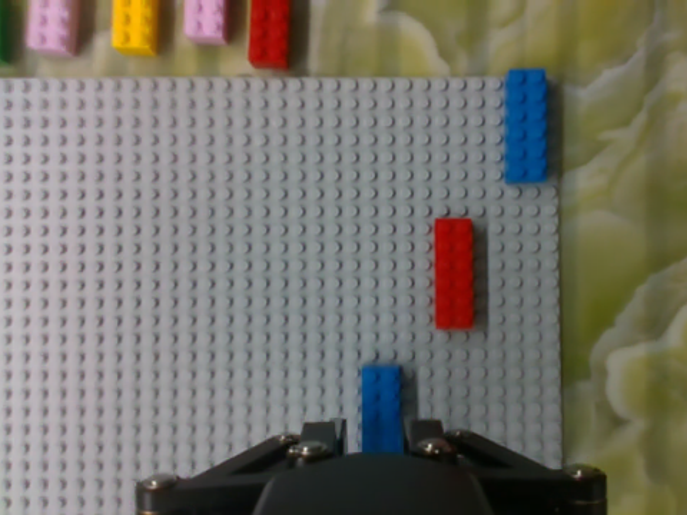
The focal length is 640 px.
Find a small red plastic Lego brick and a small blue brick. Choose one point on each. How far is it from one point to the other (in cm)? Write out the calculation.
Small red plastic Lego brick: pixel (452, 228), depth ≈ 27.5 cm
Small blue brick: pixel (525, 80), depth ≈ 27.4 cm
Gap across the image ≈ 7.0 cm
Depth gap = 27.5 - 27.4 = 0.1 cm
Straight-line distance = √(gap across the image² + depth gap²) = √(7.0² + 0.1²) = 7.0 cm
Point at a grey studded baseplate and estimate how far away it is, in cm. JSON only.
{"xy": [178, 222], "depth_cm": 28.3}
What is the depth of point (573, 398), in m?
0.28
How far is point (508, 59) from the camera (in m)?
0.29
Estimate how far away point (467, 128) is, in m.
0.28
